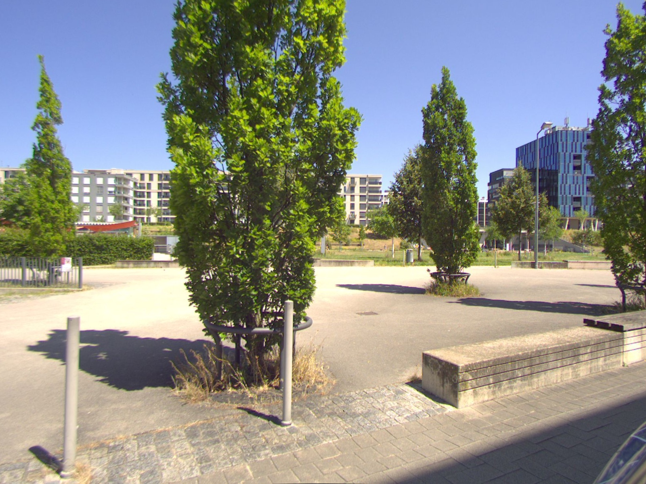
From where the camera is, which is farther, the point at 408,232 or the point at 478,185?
the point at 408,232

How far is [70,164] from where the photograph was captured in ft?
44.0

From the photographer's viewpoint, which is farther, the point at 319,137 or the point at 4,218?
the point at 4,218

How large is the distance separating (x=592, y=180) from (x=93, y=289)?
14.0 meters

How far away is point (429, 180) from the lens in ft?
41.3

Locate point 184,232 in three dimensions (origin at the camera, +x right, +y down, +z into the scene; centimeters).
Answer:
(-138, -10, 399)

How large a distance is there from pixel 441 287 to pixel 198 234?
371 inches

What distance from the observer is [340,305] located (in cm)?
1044

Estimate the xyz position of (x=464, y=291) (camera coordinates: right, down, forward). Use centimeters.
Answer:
(421, 141, 1199)

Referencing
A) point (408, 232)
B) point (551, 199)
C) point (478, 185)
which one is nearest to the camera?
point (478, 185)

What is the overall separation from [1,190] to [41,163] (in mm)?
20008

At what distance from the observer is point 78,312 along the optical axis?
28.3ft

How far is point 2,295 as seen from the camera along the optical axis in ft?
37.2

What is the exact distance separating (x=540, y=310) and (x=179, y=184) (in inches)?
337

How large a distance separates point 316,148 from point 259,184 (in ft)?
2.67

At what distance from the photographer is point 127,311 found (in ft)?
28.7

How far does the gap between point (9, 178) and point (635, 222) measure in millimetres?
34665

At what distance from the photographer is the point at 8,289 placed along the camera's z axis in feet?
39.1

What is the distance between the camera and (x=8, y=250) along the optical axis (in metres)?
23.7

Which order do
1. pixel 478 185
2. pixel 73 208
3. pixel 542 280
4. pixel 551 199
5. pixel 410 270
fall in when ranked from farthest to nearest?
pixel 551 199
pixel 410 270
pixel 542 280
pixel 73 208
pixel 478 185

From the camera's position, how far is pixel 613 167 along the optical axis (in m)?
9.08

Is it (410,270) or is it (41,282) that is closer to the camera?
(41,282)

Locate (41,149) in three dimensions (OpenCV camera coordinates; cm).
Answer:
(-931, -296, 1319)
